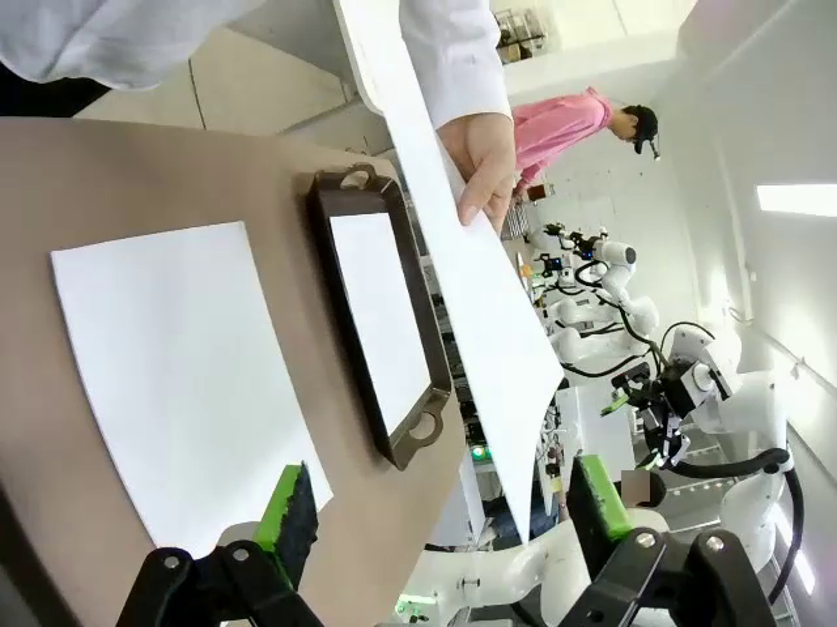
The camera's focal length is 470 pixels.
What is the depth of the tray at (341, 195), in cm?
66.2
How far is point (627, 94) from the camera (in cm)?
362.5
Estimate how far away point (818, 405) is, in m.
2.150
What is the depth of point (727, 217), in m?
3.184
